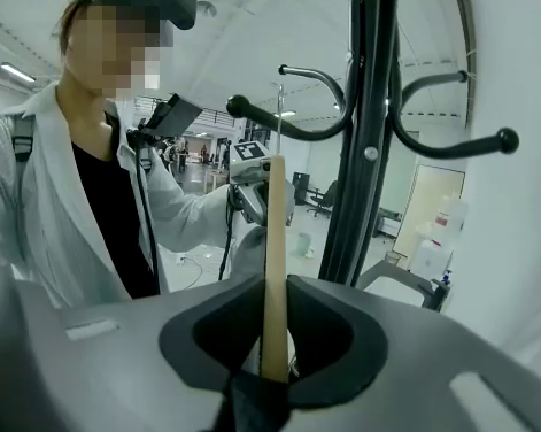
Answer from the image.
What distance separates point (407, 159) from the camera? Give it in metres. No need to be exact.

3.2

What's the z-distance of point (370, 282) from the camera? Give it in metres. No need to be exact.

0.9

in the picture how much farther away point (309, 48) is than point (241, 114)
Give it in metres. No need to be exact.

1.5

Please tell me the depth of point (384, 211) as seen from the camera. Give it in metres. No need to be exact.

3.8

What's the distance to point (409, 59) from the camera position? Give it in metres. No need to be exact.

1.2

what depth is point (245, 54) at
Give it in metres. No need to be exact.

2.0

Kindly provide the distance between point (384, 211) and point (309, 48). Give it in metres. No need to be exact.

3.9

